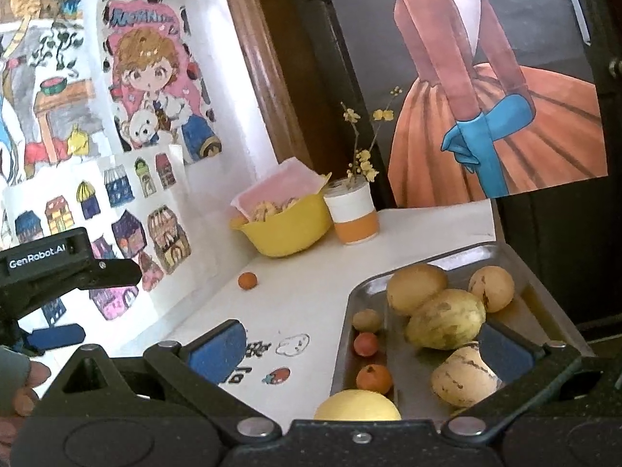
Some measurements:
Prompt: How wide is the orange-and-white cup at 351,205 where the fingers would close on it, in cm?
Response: Approximately 7.5 cm.

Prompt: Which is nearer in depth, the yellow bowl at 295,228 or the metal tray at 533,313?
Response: The metal tray, by the look of it.

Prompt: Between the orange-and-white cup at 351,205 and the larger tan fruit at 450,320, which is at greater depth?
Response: The farther one is the orange-and-white cup.

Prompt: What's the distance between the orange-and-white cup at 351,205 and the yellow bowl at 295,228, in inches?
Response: The distance is about 4.3 in.

